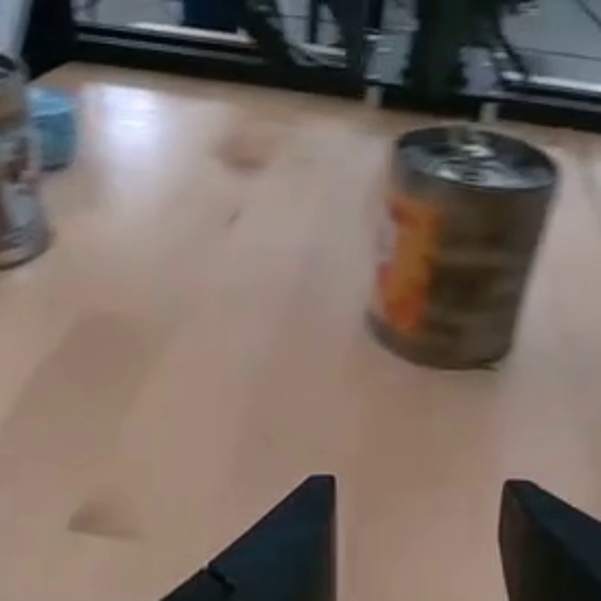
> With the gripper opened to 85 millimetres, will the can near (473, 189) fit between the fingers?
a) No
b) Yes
b
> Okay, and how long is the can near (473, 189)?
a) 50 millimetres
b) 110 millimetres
b
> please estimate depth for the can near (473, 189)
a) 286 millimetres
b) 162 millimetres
a
